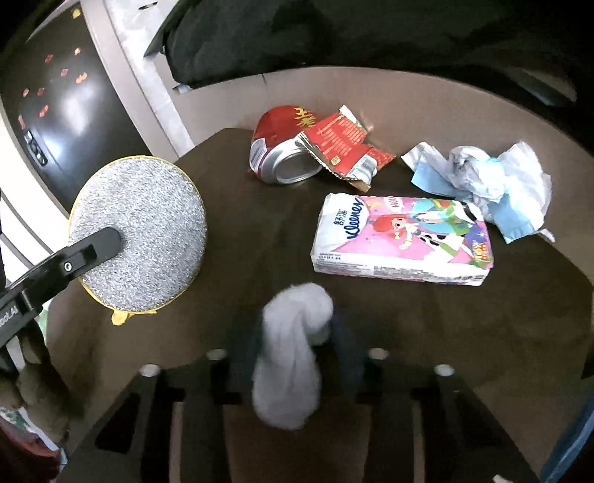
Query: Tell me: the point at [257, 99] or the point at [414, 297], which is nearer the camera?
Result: point at [414, 297]
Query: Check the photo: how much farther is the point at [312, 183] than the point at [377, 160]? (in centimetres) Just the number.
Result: 3.0
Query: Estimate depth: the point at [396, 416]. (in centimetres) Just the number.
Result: 4.6
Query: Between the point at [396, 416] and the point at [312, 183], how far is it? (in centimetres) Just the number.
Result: 19.1
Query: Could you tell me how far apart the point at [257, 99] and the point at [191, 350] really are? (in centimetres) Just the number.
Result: 32.4
